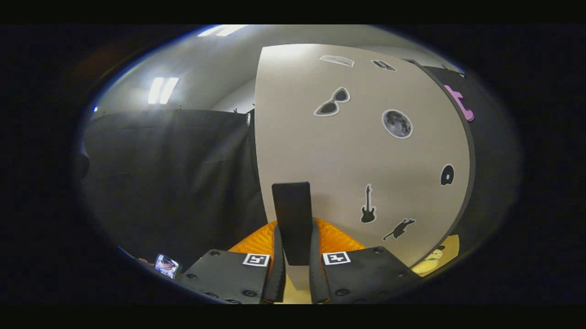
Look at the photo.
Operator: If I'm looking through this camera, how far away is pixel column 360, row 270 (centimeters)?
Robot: The depth is 6.2 cm.
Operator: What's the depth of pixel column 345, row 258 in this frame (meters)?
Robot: Maybe 0.075 m.
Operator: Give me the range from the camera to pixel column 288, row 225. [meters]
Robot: About 0.133 m.
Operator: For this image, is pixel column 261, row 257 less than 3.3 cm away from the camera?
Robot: Nope
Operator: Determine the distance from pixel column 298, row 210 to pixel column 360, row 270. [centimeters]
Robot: Best guess: 8.2 cm.
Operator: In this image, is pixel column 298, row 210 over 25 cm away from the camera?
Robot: Nope
